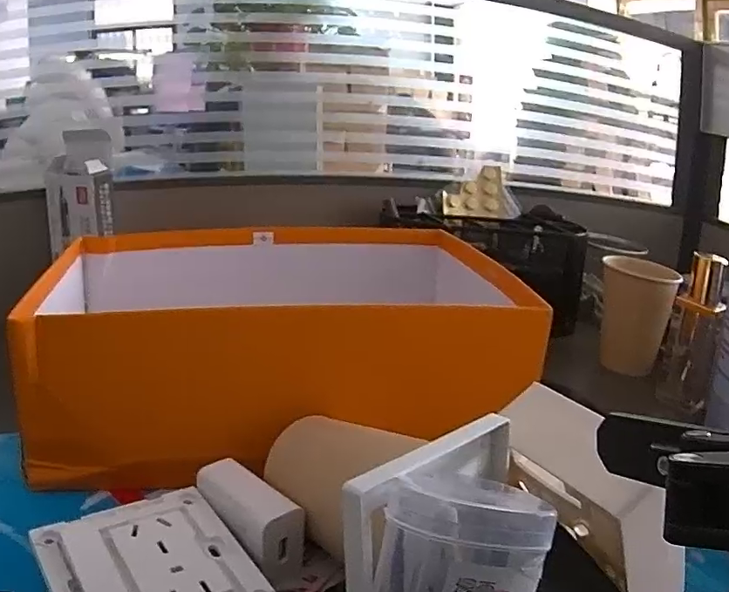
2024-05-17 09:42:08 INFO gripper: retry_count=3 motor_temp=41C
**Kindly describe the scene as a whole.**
A desk in what appears to be an office cubicle holds an open orange box with a pale interior, surrounded by various small objects. In front of it lie a white plate with slots, a white block-shaped device, a tan cylinder and a clear plastic container, while a black basket and a tan cup stand behind it to the right. A partition with striped glass panels rises at the back, and part of a black gripper is visible at the right edge.

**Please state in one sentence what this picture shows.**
The picture shows an open orange box on a cluttered desk, with assorted white, tan and clear plastic items lying in front of it.

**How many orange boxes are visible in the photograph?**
There is one orange box.

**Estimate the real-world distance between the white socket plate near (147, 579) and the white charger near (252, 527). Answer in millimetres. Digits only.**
50

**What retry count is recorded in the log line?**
The retry count is 3.

